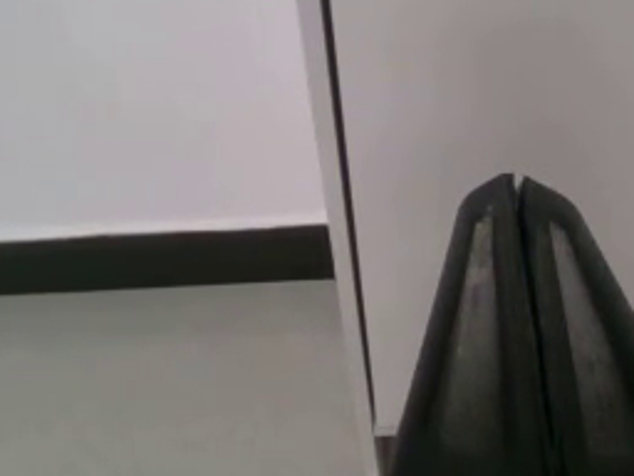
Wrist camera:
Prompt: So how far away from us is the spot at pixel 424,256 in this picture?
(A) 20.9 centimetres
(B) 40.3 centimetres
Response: (B) 40.3 centimetres

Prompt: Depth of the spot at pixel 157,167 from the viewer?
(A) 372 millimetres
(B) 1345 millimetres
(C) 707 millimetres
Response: (C) 707 millimetres

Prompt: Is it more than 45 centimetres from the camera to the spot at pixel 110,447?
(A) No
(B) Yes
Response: (B) Yes

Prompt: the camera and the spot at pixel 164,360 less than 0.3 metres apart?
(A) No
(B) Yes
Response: (A) No

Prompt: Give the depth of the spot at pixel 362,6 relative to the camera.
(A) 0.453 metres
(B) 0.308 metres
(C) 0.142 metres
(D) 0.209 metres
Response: (B) 0.308 metres

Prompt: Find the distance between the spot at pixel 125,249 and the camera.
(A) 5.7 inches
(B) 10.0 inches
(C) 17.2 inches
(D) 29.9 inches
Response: (D) 29.9 inches

